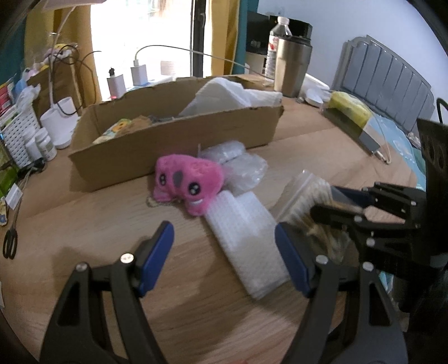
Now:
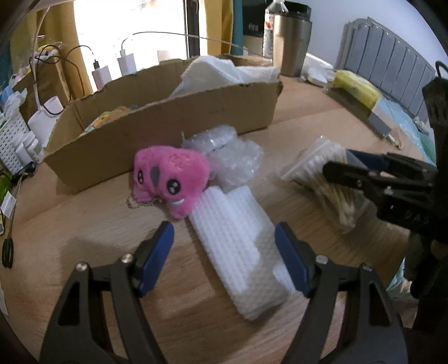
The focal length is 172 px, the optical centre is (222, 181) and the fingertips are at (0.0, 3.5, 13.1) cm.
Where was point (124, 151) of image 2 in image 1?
[145, 156]
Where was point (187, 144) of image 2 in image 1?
[204, 154]
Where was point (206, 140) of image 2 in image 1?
[220, 152]
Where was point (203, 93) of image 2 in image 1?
[220, 113]
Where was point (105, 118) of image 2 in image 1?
[125, 125]
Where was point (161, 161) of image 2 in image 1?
[183, 167]
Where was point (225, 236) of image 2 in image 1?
[236, 230]
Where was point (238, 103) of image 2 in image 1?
[247, 123]
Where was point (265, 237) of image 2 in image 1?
[270, 233]
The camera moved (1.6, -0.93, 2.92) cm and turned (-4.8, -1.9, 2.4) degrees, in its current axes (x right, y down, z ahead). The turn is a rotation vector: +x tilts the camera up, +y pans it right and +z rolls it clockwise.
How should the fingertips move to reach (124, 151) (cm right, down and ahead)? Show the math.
Same point in image 1: (145, 156)
Lens distortion: too large to triangulate
Depth by eye ≈ 13.9 cm
Right of the camera ≈ -9.1 cm
Down from the camera ≈ -2.8 cm
Offset = (right, down, depth) - fingertips = (-9.1, -2.8, 13.9) - (0.0, 3.5, 13.1) = (-9.1, -6.3, 0.8) cm
Between the fingers? no
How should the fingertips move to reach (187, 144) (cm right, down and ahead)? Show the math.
Same point in image 1: (204, 154)
Lens distortion: small
Without the rotation = (204, 154) rotated by (4.8, 1.9, -2.4) degrees = (208, 140)
Parallax in x = 208 - 187 = 21 px
Pixels from centre = 208 - 222 = -14 px
Depth = (focal length · move right - pixels from centre · move ahead) / parallax = (172 · 1.6 - (-14) · 2.92) / 21 = (275.2 - (-40.88)) / 21 = 316.08 / 21 = 15.1 cm
Right of the camera ≈ -3.2 cm
Down from the camera ≈ -3.3 cm
Offset = (right, down, depth) - fingertips = (-3.2, -3.3, 15.1) - (0.0, 3.5, 13.1) = (-3.2, -6.8, 2.0) cm
Between the fingers? no
